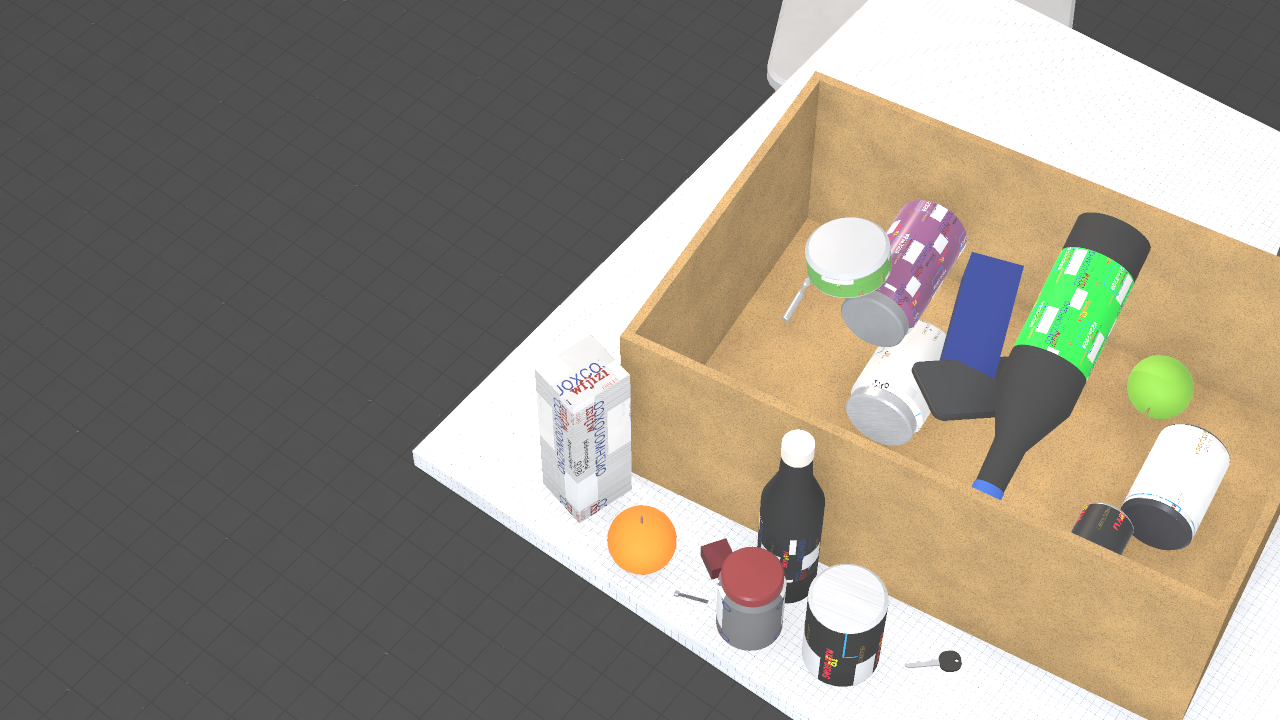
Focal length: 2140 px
The 3D distance between the can seen at x=848, y=257 and the bottle seen at x=794, y=514 comes to 0.3 m.
Between the point at x=772, y=74 and the bottle seen at x=794, y=514, the one that comes first in depth is the bottle seen at x=794, y=514.
The distance between the lens and the can seen at x=848, y=257 is 2.1 m.
The jar seen at x=911, y=275 sits 2.1 m from the camera.
From where the picture was taken, the point at x=1248, y=643 is about 2.1 m away.
Looking through the camera, the point at x=1221, y=527 is about 2.1 m away.
In this image, the point at x=1271, y=420 is behind the point at x=991, y=531 by roughly 0.3 m.
